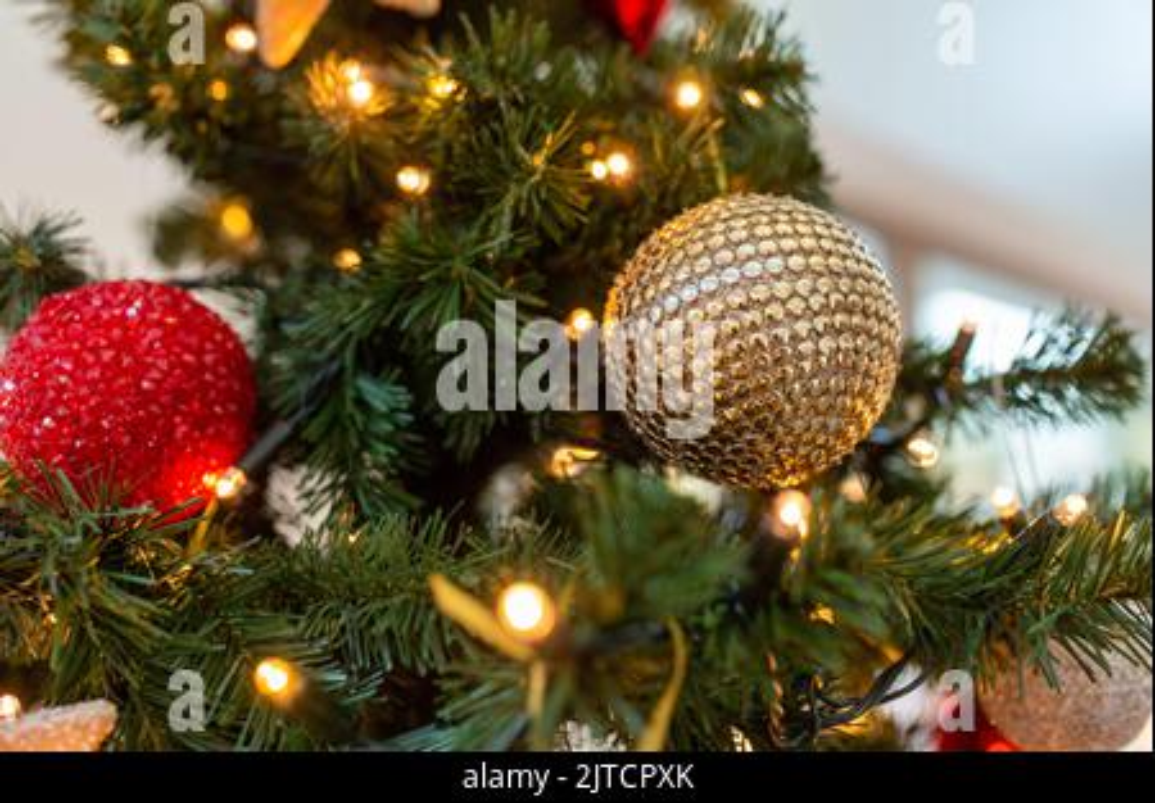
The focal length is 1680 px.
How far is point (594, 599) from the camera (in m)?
0.366
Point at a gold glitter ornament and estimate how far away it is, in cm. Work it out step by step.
Pixel: (763, 339)
Endpoints: (650, 237), (858, 442)
Size in the image = √((858 − 650)² + (442 − 237)²) = 292 px
Physical size ≈ 7.9 cm
Distance from the camera = focal length × physical size / size in the image = 1680 × 7.9 / 292 = 45.5 cm
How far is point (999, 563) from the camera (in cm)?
44.0
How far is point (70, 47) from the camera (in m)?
0.602
